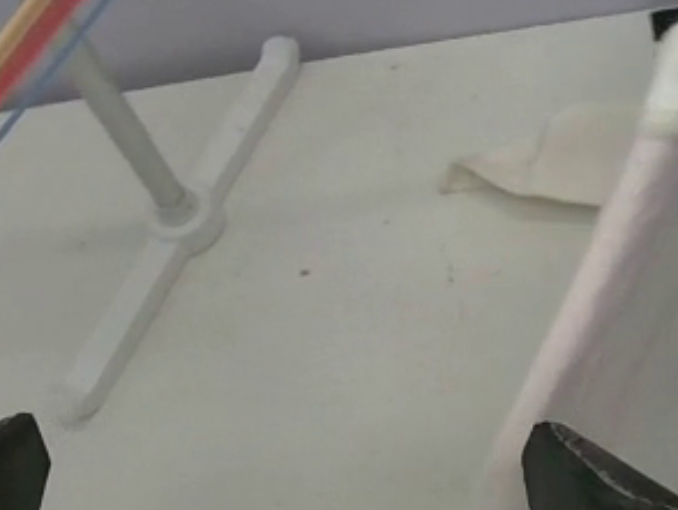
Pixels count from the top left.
distance camera the point at (326, 400)
[A] 63.6 centimeters
[B] 269.0 centimeters
[C] 130.8 centimeters
[D] 553.4 centimeters
Answer: [A]
Distance of the point at (26, 275) from the lens?
[A] 77.3 centimeters
[B] 49.6 centimeters
Answer: [A]
How far from the camera would you say the point at (257, 340) is?
[A] 67.6 centimeters
[B] 158.7 centimeters
[C] 103.6 centimeters
Answer: [A]
Which one's nearer, the point at (208, 423) or the point at (190, 95)?
[A] the point at (190, 95)
[B] the point at (208, 423)
Answer: [B]
51 centimeters: is the point at (206, 238) farther than that from the camera?
[A] No
[B] Yes
Answer: [B]
How far away from the viewer does the point at (88, 26) sit?
[A] 80.6 centimeters
[B] 169.2 centimeters
[C] 355.0 centimeters
[D] 745.1 centimeters
Answer: [A]
